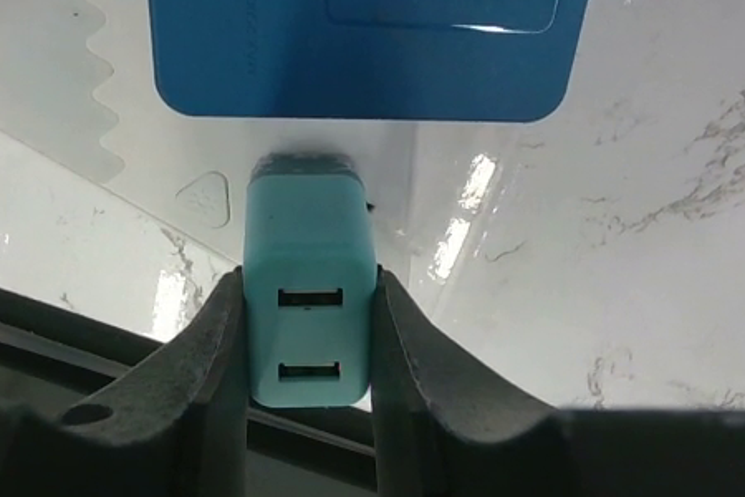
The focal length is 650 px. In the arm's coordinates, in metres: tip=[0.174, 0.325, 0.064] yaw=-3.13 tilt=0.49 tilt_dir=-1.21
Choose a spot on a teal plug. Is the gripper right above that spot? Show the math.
Teal plug: at (308, 244)
Going straight down, the gripper lands at: (313, 285)
Error right in the picture ≈ 0.002 m
Error up in the picture ≈ 0.020 m
Picture right, in the arm's axes = (cos(yaw), sin(yaw)) = (cos(-3.13), sin(-3.13)) = (-1.000, -0.012)
Picture up, in the arm's axes = (-sin(yaw), cos(yaw)) = (0.012, -1.000)
Move = error right * picture right + error up * picture up = 0.002 * (-1.000, -0.012) + 0.020 * (0.012, -1.000) = (-0.002, -0.020) m
Goal = tip + move = (0.174, 0.325) + (-0.002, -0.020) = (0.172, 0.305) m
Distance to move = sqrt((-0.002)^2 + (-0.020)^2) = 0.02010 m
Lined up (within 0.02 m)? 0.02010 >= 0.02, so no
